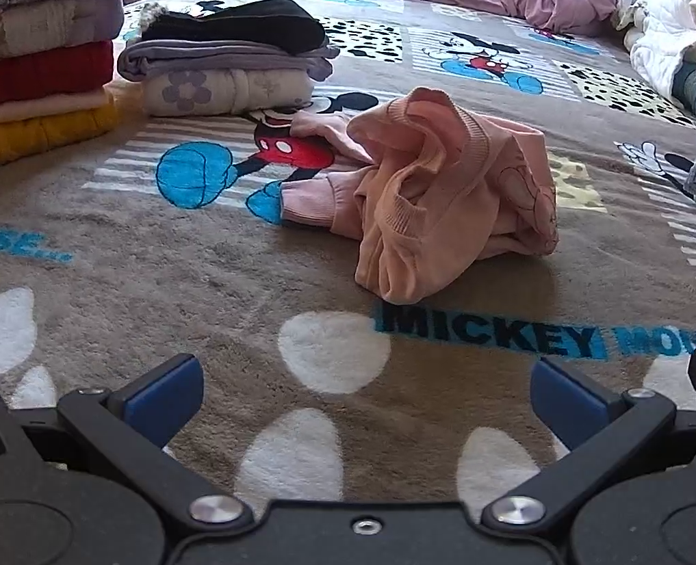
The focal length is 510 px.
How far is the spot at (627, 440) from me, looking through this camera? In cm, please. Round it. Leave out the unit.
8
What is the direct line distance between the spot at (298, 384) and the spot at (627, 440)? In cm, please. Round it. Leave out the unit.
24
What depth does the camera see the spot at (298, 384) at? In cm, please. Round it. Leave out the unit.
30
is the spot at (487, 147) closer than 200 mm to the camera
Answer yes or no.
No
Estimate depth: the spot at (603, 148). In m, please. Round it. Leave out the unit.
0.64
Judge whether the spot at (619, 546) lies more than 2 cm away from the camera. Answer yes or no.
Yes
